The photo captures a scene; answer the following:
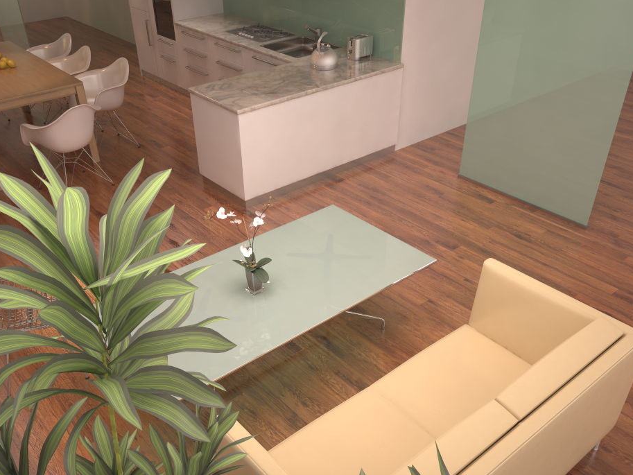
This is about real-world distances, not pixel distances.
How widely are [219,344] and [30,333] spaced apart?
434 millimetres

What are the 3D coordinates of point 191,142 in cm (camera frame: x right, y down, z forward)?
(-136, -103, 674)

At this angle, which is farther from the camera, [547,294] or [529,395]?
[547,294]

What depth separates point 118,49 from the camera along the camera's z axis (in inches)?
395

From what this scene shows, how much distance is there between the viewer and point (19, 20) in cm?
944

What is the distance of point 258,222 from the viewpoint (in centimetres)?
318

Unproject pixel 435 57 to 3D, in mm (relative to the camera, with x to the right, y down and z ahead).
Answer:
(1188, -1797, 6348)

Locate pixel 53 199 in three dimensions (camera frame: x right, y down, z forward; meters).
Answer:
(-0.62, -0.09, 1.45)

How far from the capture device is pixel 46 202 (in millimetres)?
1262

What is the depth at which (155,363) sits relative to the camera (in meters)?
1.67

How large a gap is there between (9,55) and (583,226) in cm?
603

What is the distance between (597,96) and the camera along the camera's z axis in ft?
15.5

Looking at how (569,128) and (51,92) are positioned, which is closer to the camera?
(569,128)

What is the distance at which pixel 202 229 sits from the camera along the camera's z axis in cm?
514

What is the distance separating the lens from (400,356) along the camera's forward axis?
3.78 m

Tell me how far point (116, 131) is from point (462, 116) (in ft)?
12.7

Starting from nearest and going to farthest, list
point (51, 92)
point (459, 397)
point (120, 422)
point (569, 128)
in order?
1. point (459, 397)
2. point (120, 422)
3. point (569, 128)
4. point (51, 92)

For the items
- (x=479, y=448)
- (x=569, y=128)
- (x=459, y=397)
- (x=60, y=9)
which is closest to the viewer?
(x=479, y=448)

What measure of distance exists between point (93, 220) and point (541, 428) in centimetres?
418

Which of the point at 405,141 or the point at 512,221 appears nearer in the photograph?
the point at 512,221

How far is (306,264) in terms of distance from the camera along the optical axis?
12.0 feet

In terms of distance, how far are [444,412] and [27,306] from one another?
197 cm

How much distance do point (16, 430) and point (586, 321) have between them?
301 centimetres
